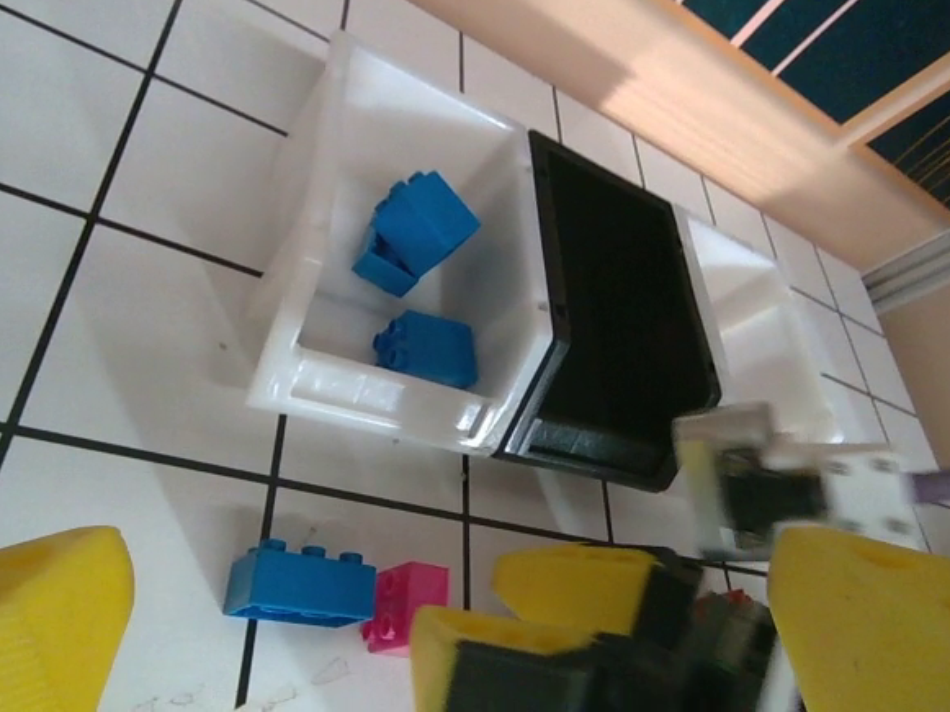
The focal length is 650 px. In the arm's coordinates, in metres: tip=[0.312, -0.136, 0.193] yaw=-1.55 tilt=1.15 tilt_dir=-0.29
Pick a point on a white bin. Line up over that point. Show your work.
White bin: pixel (373, 123)
Going straight down, the gripper lands at: (146, 670)
Error right in the picture ≈ 0.043 m
Error up in the picture ≈ 0.263 m
Picture right, in the arm's axes = (cos(yaw), sin(yaw)) = (cos(-1.55), sin(-1.55)) = (0.021, -1.000)
Picture up, in the arm's axes = (-sin(yaw), cos(yaw)) = (1.000, 0.021)
Move = error right * picture right + error up * picture up = 0.043 * (0.021, -1.000) + 0.263 * (1.000, 0.021) = (0.264, -0.037) m
Goal = tip + move = (0.312, -0.136) + (0.264, -0.037) = (0.576, -0.173) m
Length of the move = sqrt(0.264^2 + (-0.037)^2) = 0.267 m
Already lined up (within 0.02 m)? 0.267 >= 0.02, so no
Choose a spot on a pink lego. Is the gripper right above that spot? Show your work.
Pink lego: pixel (414, 585)
Going straight down, the gripper lands at: (146, 670)
Error right in the picture ≈ 0.088 m
Error up in the picture ≈ 0.033 m
Picture right, in the arm's axes = (cos(yaw), sin(yaw)) = (cos(-1.55), sin(-1.55)) = (0.021, -1.000)
Picture up, in the arm's axes = (-sin(yaw), cos(yaw)) = (1.000, 0.021)
Move = error right * picture right + error up * picture up = 0.088 * (0.021, -1.000) + 0.033 * (1.000, 0.021) = (0.035, -0.087) m
Goal = tip + move = (0.312, -0.136) + (0.035, -0.087) = (0.347, -0.223) m
Length of the move = sqrt(0.035^2 + (-0.087)^2) = 0.094 m
Lined up (within 0.02 m)? 0.094 >= 0.02, so no
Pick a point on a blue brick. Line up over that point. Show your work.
Blue brick: pixel (425, 221)
Going straight down, the gripper lands at: (146, 670)
Error right in the picture ≈ 0.071 m
Error up in the picture ≈ 0.197 m
Picture right, in the arm's axes = (cos(yaw), sin(yaw)) = (cos(-1.55), sin(-1.55)) = (0.021, -1.000)
Picture up, in the arm's axes = (-sin(yaw), cos(yaw)) = (1.000, 0.021)
Move = error right * picture right + error up * picture up = 0.071 * (0.021, -1.000) + 0.197 * (1.000, 0.021) = (0.198, -0.067) m
Goal = tip + move = (0.312, -0.136) + (0.198, -0.067) = (0.510, -0.203) m
Length of the move = sqrt(0.198^2 + (-0.067)^2) = 0.209 m
Already lined up (within 0.02 m)? 0.209 >= 0.02, so no
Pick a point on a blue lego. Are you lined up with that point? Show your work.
Blue lego: pixel (275, 585)
Going straight down, the gripper lands at: (146, 670)
Error right in the picture ≈ 0.031 m
Error up in the picture ≈ 0.026 m
Picture right, in the arm's axes = (cos(yaw), sin(yaw)) = (cos(-1.55), sin(-1.55)) = (0.021, -1.000)
Picture up, in the arm's axes = (-sin(yaw), cos(yaw)) = (1.000, 0.021)
Move = error right * picture right + error up * picture up = 0.031 * (0.021, -1.000) + 0.026 * (1.000, 0.021) = (0.027, -0.030) m
Goal = tip + move = (0.312, -0.136) + (0.027, -0.030) = (0.339, -0.166) m
Length of the move = sqrt(0.027^2 + (-0.030)^2) = 0.040 m
Lined up (within 0.02 m)? 0.040 >= 0.02, so no
